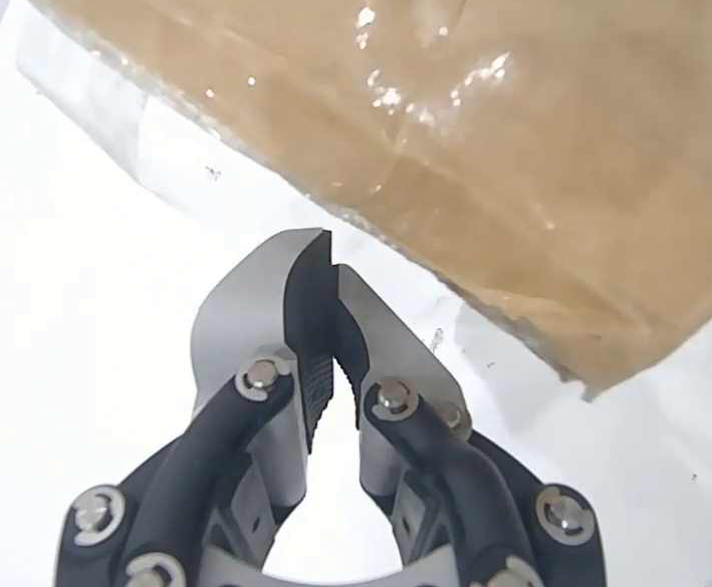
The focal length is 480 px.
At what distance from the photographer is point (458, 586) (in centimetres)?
6.3

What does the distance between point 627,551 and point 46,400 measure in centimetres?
38.0

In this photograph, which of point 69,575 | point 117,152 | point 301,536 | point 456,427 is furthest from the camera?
point 117,152

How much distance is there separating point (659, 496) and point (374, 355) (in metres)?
0.175

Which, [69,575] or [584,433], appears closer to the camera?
[69,575]

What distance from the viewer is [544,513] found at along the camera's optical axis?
76 mm

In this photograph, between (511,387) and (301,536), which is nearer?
(511,387)

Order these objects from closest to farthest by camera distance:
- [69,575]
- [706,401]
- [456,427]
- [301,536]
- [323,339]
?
[69,575]
[456,427]
[323,339]
[706,401]
[301,536]

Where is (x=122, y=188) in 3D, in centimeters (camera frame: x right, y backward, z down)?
(-16.0, -31.6, -7.2)

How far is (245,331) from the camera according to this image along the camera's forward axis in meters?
0.104

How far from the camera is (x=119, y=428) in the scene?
12.74 inches

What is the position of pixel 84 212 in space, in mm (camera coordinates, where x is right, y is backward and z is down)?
(-194, -331, -58)

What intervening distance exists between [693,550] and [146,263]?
325 mm

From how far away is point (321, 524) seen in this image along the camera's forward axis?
26.6cm

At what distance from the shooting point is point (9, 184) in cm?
36.2

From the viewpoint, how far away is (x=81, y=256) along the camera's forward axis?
1.092 feet

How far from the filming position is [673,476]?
0.660ft

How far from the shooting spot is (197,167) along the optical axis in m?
0.292

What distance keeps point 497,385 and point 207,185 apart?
0.202m

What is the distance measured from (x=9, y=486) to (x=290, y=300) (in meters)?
0.407

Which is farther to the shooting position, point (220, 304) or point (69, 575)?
point (220, 304)

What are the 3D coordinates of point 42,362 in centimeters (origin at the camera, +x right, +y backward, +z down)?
(-23.9, -35.3, 5.3)
